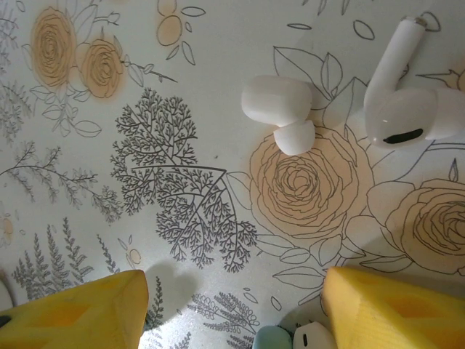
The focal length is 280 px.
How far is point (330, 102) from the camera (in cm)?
8.6
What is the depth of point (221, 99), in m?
0.104
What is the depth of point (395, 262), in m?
0.083
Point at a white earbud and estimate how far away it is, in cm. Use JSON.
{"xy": [278, 101], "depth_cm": 8.3}
